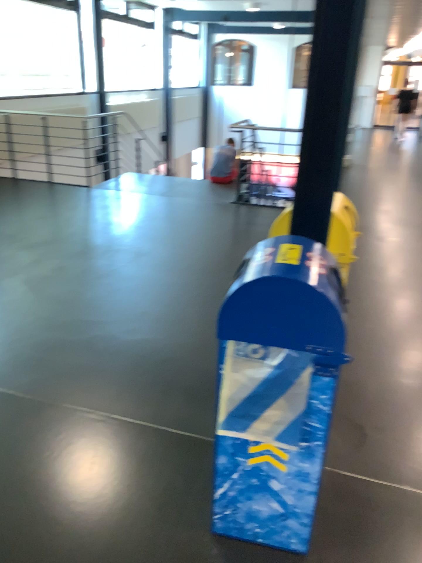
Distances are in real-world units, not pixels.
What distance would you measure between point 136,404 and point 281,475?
1.05 metres

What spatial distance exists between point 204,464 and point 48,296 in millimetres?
1977

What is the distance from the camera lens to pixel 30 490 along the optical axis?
189 centimetres

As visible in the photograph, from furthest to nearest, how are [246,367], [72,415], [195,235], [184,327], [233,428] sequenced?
1. [195,235]
2. [184,327]
3. [72,415]
4. [233,428]
5. [246,367]

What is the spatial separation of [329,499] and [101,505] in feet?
3.03

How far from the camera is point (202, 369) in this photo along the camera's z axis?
274 cm

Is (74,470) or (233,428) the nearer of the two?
(233,428)

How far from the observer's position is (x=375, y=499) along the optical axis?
191 centimetres

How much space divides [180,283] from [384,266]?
1938 millimetres

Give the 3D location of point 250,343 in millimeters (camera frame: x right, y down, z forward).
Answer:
(121, 202, 1385)

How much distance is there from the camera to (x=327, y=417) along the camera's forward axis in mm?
1439

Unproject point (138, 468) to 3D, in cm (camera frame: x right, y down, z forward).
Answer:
(-31, 84, 202)

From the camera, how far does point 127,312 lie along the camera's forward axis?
3.32m

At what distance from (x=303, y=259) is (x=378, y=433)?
1296mm

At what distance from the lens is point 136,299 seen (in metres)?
3.52

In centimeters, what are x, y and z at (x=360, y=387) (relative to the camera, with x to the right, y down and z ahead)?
(85, 63, 261)

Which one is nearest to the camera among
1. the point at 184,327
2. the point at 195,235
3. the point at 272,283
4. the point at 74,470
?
the point at 272,283

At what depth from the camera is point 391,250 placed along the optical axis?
4672 millimetres

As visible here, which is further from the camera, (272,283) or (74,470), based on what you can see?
(74,470)

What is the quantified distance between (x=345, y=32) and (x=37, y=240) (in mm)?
3848

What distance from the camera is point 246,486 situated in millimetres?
1618

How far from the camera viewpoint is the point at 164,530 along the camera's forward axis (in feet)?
5.72
